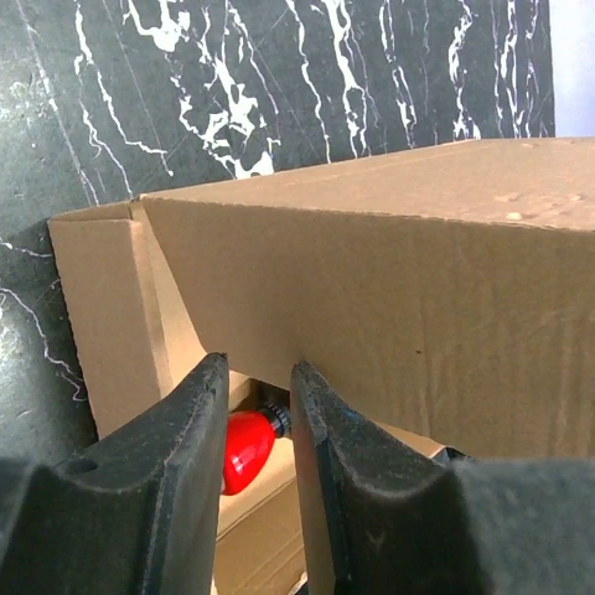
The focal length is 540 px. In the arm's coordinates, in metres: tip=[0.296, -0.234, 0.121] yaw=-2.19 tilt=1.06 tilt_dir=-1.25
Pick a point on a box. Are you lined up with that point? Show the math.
Box: at (532, 290)
Where the gripper would land if it went straight down: (150, 344)
Gap right in the picture ≈ 0.001 m
Gap up in the picture ≈ 0.024 m
Picture right, in the arm's axes = (cos(yaw), sin(yaw)) = (cos(-2.19), sin(-2.19)) = (-0.580, -0.814)
Picture up, in the arm's axes = (-sin(yaw), cos(yaw)) = (0.814, -0.580)
Move = gap right × picture right + gap up × picture up = 0.001 × (-0.580, -0.814) + 0.024 × (0.814, -0.580) = (0.019, -0.015) m
New position = tip + move = (0.296, -0.234) + (0.019, -0.015) = (0.315, -0.249) m
Length of the move = √(0.019² + (-0.015)²) = 0.024 m
Lined up (within 0.02 m)? 0.024 ≥ 0.02, so no
